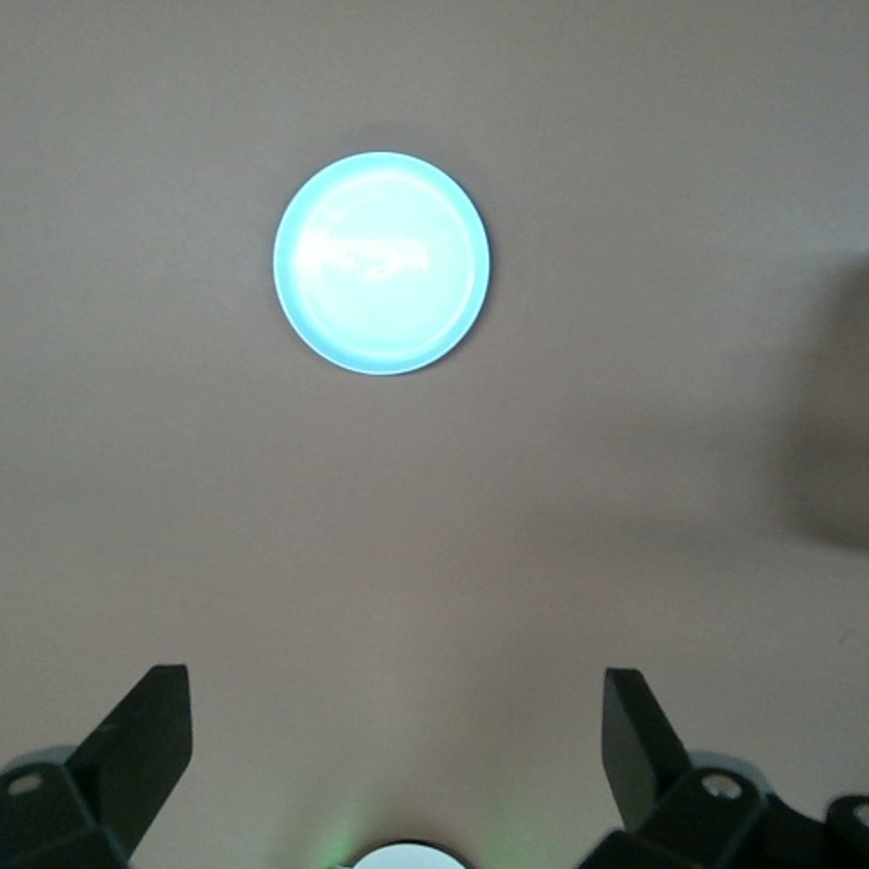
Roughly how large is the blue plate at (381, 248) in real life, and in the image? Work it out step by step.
Real size ≈ 18.4 cm
Opposite edges: (381, 152), (381, 373)
Size in pixels = 373 - 152 = 221 px
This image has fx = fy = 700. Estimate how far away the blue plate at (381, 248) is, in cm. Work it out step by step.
Depth = focal length × real size / size in pixels = 700 × 18.4 / 221 = 58.3 cm
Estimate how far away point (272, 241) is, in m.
0.62
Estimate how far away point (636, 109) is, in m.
0.57
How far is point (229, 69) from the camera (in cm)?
59.3
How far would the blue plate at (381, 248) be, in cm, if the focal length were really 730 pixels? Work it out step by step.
Depth = focal length × real size / size in pixels = 730 × 18.4 / 221 = 60.8 cm
